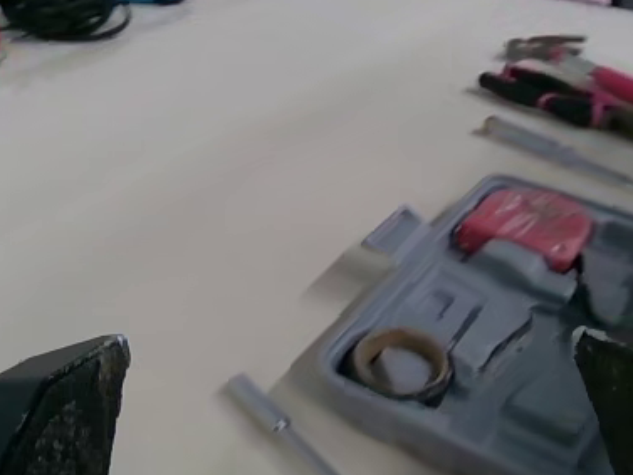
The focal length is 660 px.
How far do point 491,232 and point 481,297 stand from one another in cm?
5.0

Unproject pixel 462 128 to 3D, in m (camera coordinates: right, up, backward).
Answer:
(0.103, 0.076, -0.476)

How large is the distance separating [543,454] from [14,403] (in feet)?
0.69

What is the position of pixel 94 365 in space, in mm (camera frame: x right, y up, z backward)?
(-30, -17, -86)

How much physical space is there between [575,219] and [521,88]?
18.9 cm

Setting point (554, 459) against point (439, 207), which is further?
point (439, 207)

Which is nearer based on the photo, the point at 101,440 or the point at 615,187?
the point at 101,440

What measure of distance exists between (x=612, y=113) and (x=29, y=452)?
0.49 m

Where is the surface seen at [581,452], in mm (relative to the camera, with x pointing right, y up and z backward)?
(96, -78, -235)

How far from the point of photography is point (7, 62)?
21.83 inches

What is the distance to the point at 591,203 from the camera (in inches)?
14.66

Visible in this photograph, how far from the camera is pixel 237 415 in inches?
9.70

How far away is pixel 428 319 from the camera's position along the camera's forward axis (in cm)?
29.0

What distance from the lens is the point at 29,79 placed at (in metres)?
0.53

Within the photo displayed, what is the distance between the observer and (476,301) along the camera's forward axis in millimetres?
306

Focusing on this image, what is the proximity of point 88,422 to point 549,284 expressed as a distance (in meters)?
0.28

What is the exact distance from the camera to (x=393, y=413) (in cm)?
24.3

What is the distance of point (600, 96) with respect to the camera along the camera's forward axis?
1.636ft

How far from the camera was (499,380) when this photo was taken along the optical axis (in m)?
0.27

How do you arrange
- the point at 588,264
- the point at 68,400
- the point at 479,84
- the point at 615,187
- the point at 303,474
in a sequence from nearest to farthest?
1. the point at 68,400
2. the point at 303,474
3. the point at 588,264
4. the point at 615,187
5. the point at 479,84

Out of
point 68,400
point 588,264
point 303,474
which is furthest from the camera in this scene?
point 588,264

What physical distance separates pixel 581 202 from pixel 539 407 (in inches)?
6.29

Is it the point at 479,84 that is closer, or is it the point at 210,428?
the point at 210,428
